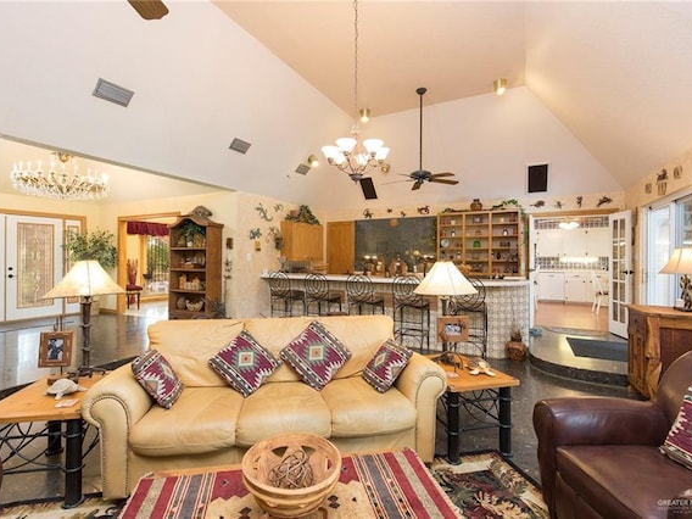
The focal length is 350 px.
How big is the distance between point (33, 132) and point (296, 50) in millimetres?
2909

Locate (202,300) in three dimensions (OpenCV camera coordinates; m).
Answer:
(-2.58, 0.73, 6.25)

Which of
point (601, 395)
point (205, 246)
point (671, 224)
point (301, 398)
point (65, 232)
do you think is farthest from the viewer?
point (65, 232)

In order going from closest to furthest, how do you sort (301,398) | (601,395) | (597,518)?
(597,518), (301,398), (601,395)

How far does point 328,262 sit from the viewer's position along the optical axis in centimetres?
850

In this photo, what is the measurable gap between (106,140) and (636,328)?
6046 mm

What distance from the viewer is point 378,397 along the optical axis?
228cm

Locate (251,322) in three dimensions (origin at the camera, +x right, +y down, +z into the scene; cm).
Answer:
(-76, 50, 279)

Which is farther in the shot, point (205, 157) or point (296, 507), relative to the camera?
point (205, 157)

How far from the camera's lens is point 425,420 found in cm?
228

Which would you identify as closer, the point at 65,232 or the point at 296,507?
the point at 296,507

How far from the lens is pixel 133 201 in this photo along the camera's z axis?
7.66 metres

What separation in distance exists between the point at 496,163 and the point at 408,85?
239 cm

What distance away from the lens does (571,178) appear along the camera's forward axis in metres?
6.13

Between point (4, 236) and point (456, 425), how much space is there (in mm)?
8580

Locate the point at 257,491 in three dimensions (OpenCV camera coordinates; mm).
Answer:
(-311, 813, 1224)

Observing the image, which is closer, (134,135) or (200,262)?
(134,135)

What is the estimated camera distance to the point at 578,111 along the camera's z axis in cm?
464

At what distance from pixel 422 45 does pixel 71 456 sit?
15.4 ft

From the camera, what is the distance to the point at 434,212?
7.47m

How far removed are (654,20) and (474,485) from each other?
348 cm

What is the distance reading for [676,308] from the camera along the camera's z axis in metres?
3.41

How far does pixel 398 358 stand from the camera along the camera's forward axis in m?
2.47
